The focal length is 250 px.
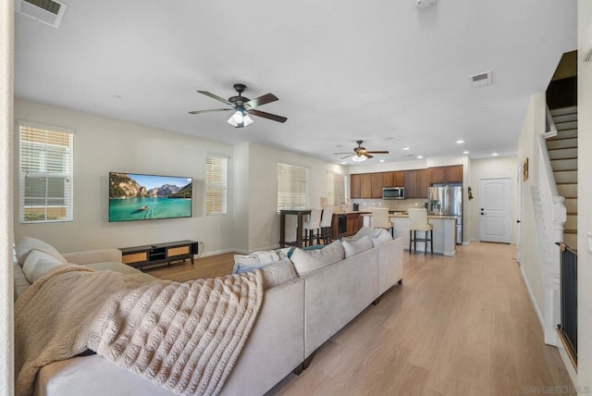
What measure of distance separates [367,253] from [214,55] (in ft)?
8.37

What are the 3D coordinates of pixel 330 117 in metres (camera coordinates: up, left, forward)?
(1.32, -0.57, 4.15)

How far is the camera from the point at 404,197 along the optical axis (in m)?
8.48

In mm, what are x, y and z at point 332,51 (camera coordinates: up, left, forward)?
(1348, -336, 2336)

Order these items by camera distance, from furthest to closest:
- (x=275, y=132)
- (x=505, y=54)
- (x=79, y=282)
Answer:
(x=275, y=132), (x=505, y=54), (x=79, y=282)

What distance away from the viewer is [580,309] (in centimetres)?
146

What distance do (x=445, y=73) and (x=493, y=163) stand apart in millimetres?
6460

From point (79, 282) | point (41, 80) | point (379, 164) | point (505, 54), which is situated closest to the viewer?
point (79, 282)

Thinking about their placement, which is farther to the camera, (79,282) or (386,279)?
(386,279)

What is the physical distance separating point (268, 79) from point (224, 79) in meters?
0.50

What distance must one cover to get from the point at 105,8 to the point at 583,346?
3732 millimetres

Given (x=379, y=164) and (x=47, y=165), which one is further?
(x=379, y=164)

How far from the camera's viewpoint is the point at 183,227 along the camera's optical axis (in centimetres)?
525

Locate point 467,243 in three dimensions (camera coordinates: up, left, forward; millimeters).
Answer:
(-1309, -4905, 7266)

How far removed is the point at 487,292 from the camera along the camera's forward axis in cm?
349

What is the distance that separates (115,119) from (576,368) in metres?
6.06

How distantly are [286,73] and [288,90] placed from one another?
1.34ft

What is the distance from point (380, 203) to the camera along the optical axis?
9.32 metres

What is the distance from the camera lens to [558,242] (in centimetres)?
214

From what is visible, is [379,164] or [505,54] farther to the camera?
[379,164]

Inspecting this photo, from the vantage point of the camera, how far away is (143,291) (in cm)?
121

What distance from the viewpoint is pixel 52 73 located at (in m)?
2.77

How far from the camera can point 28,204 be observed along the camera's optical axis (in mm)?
3537
